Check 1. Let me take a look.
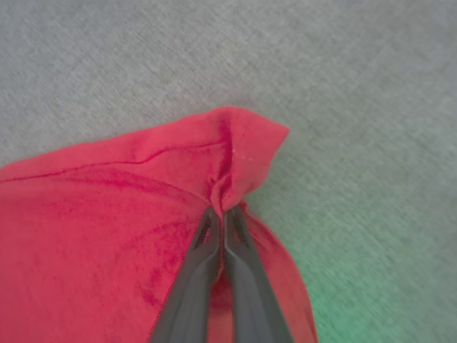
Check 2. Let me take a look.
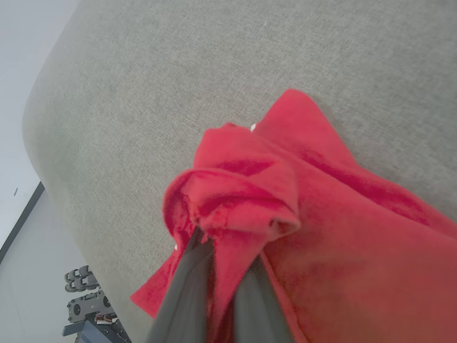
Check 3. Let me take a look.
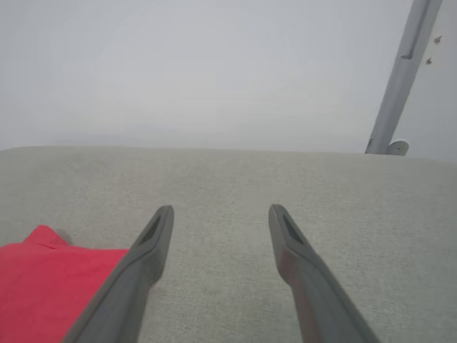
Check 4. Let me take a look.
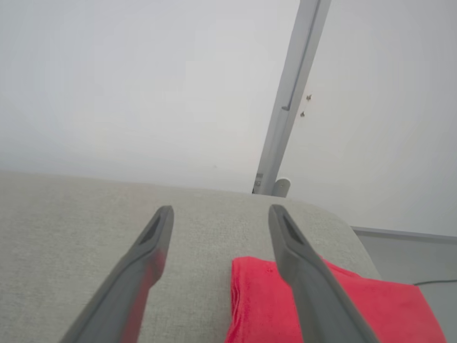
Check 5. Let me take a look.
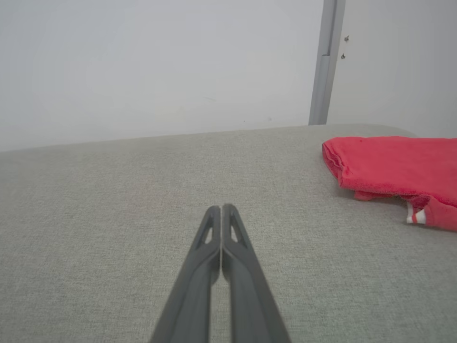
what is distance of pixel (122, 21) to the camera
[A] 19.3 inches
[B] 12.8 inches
A

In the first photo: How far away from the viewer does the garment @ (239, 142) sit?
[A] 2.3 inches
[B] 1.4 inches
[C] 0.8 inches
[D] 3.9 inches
D

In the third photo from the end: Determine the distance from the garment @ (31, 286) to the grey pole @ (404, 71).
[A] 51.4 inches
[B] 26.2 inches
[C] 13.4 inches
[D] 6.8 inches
B

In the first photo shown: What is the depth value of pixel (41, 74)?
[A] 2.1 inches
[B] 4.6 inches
B

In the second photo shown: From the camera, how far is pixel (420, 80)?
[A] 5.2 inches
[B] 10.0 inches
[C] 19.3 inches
A

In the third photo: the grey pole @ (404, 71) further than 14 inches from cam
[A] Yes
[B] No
A

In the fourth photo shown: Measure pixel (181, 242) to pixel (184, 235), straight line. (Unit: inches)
0.5 inches

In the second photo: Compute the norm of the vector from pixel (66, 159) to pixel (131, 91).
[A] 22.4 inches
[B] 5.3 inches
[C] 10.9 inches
B

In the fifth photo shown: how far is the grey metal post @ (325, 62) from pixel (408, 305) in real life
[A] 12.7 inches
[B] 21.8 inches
B

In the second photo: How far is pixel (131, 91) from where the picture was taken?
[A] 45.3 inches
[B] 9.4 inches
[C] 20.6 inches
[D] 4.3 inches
B

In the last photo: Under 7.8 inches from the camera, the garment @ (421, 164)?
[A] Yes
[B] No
B

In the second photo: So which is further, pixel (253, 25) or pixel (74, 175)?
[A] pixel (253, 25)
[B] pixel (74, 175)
B

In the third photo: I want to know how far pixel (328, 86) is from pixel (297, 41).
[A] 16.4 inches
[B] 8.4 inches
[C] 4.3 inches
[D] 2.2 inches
C

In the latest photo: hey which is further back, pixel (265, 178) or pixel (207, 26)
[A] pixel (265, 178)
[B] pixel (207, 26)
B

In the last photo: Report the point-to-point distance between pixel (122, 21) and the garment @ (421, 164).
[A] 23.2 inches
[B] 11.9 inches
A

